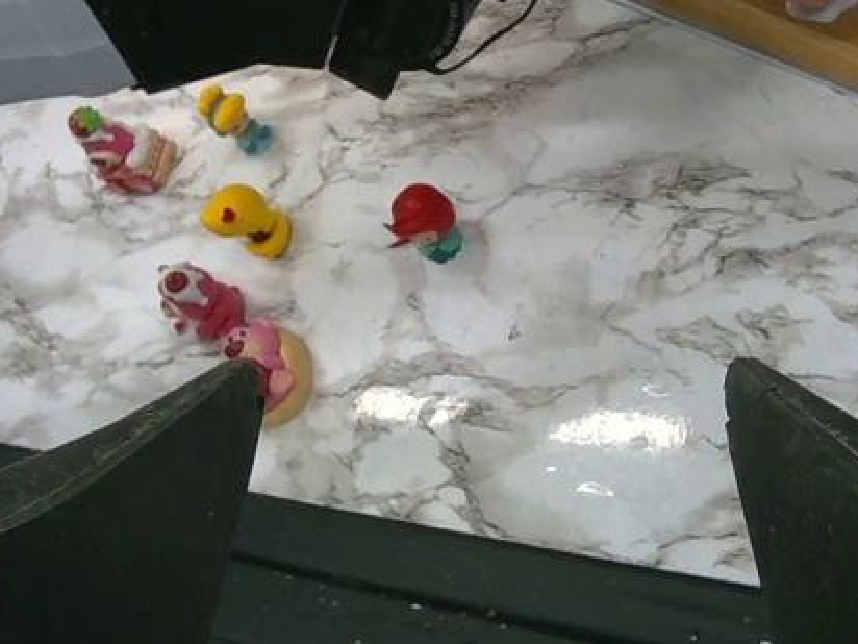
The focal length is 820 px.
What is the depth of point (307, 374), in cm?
48.5
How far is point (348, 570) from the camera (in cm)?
43.9
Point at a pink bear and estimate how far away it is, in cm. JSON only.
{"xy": [200, 301], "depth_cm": 49.1}
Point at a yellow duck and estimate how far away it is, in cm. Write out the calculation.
Position in the image: (246, 217)
Opposite edges: (210, 198), (290, 240)
Size in pixels = √((290 - 210)² + (240 - 198)²) = 90 px
True size ≈ 5.5 cm
Distance = focal length × true size / size in pixels = 820 × 5.5 / 90 = 50.1 cm
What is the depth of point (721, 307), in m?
0.417
